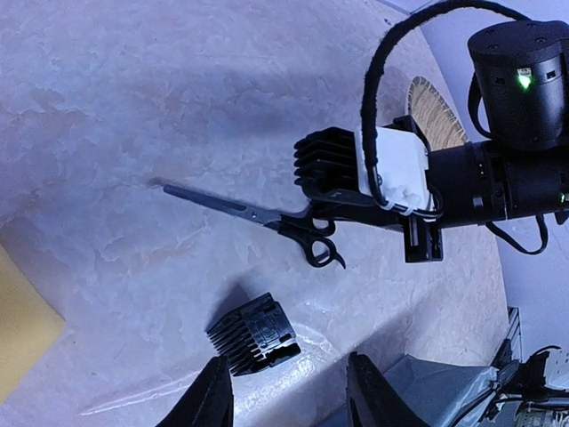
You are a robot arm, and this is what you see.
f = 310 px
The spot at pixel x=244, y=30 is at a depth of 27.2 cm.
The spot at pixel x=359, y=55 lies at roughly 37.8 cm from the camera.
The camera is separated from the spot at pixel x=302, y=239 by 25.9 cm.
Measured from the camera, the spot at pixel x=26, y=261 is 14.3 cm away.
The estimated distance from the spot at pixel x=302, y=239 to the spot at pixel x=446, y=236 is 26.7 cm.
